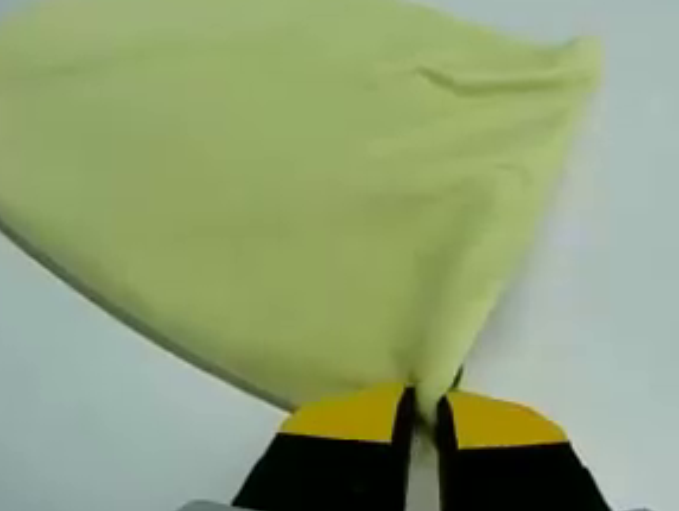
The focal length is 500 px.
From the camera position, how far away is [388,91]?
205mm

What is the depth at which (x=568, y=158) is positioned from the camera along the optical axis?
7.34 inches

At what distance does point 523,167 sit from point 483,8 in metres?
0.146

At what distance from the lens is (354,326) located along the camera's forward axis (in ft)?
0.474

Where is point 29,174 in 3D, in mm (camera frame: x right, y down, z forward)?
(-137, -28, 188)

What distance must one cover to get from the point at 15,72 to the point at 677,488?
35.1 centimetres

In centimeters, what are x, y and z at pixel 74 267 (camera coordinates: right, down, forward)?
(-9.5, 0.8, 16.2)

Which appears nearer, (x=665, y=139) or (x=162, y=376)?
(x=162, y=376)

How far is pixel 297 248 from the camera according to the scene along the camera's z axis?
161 millimetres

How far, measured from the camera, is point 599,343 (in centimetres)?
13.9

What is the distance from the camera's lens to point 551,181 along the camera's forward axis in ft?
0.573

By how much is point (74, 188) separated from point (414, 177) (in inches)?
5.28

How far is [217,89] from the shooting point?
0.696 ft

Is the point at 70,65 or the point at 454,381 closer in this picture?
the point at 454,381

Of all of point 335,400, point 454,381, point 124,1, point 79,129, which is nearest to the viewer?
point 335,400

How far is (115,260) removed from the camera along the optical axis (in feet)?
0.531

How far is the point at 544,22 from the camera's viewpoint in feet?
0.832

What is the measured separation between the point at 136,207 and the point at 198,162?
0.030m

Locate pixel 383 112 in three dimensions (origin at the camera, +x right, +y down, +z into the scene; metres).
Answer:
(0.017, -0.057, 0.197)

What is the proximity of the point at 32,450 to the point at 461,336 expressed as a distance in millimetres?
134

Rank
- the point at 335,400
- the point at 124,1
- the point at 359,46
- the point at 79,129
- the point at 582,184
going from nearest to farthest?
the point at 335,400, the point at 582,184, the point at 79,129, the point at 359,46, the point at 124,1

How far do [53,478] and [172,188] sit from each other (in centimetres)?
11.1
